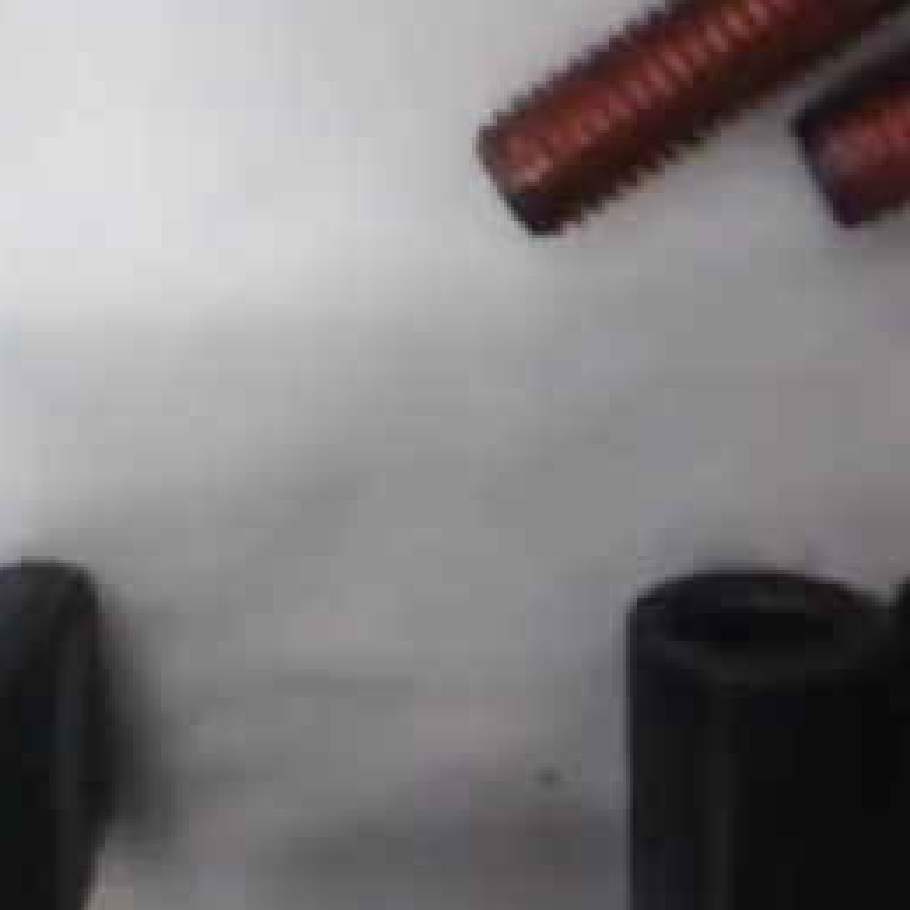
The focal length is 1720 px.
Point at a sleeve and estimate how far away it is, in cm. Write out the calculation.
Location: (757, 845)
Endpoints: (628, 857), (880, 857)
Size in the image = 880 - 628 = 252 px
Real size ≈ 1.7 cm
Depth = focal length · real size / size in the image = 1720 · 1.7 / 252 = 11.6 cm
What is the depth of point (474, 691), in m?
0.12
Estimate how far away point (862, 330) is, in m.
0.12
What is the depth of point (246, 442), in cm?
12.2
